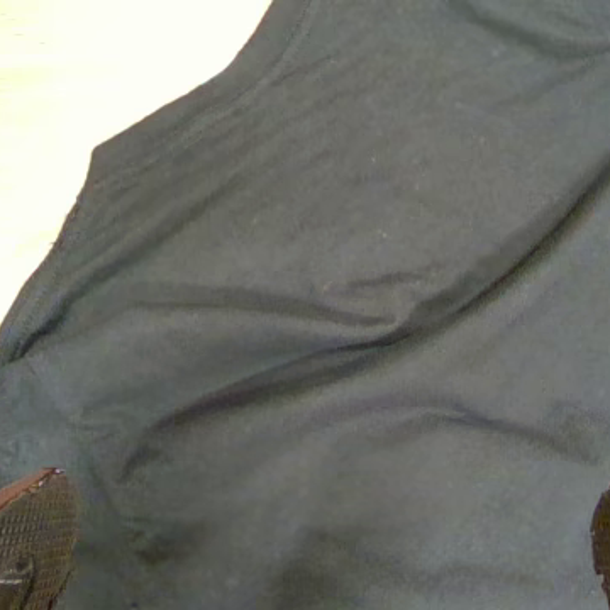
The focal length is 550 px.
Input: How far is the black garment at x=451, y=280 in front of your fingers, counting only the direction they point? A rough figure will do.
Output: 0.22 meters
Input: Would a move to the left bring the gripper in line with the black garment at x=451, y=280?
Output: No
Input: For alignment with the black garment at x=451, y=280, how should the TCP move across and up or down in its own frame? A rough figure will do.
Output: Right: 0.06 meters, then down: 0.05 meters
